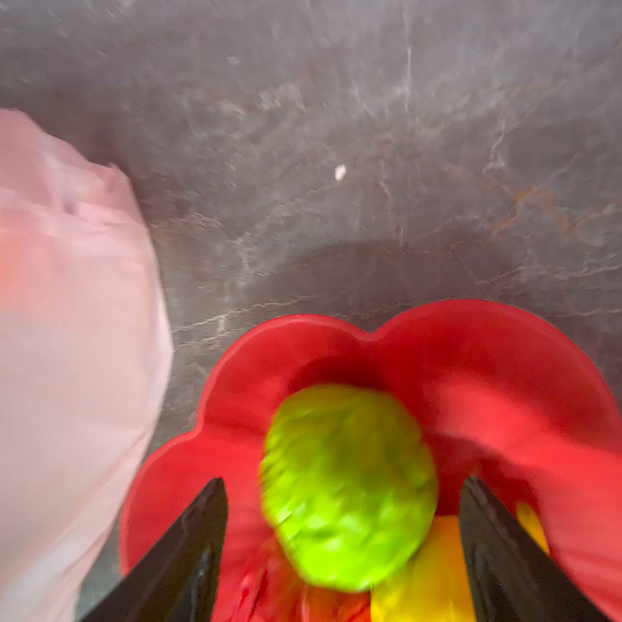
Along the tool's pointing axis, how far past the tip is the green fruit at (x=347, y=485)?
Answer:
0.018 m
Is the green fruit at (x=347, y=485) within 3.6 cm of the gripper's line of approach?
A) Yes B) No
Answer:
A
